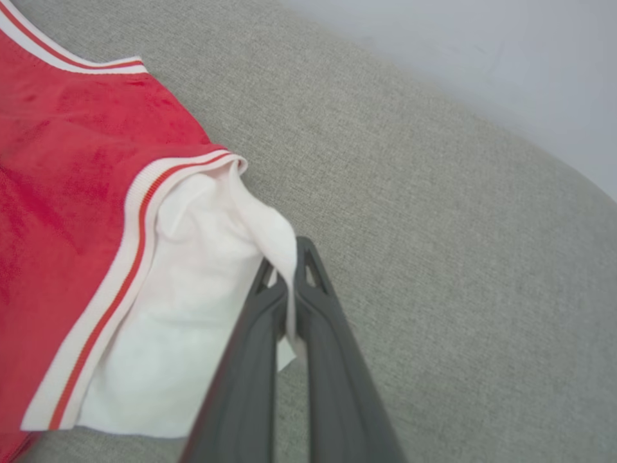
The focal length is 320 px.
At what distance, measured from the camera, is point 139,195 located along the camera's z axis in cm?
13.2

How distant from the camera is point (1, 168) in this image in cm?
14.1

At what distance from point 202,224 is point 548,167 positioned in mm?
303

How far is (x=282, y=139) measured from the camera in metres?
0.20

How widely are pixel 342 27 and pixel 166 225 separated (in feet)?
1.28

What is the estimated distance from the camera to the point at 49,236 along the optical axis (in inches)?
5.44

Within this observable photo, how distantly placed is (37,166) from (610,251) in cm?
39.9

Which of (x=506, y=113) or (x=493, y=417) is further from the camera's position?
(x=506, y=113)

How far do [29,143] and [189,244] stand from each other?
0.10 meters

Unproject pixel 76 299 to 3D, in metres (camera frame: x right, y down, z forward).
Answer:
(-0.101, 0.030, 0.129)

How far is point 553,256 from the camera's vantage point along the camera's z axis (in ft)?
0.77

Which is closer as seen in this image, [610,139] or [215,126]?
[215,126]

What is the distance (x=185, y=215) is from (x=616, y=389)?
30.0 cm

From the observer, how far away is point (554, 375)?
0.20m

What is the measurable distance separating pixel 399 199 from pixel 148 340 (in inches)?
6.54

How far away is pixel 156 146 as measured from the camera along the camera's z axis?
14.8 centimetres

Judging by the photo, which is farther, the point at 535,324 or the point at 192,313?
the point at 535,324

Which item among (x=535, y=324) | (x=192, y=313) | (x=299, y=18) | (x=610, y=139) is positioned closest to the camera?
(x=192, y=313)

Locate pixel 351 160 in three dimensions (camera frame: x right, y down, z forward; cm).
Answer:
(2.9, -4.7, 21.0)

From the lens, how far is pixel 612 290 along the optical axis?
246mm

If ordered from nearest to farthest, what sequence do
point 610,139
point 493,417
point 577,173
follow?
point 493,417
point 577,173
point 610,139

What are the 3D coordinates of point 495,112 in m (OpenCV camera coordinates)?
(0.244, -0.156, 0.419)

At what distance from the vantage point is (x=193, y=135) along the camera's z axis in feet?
0.56
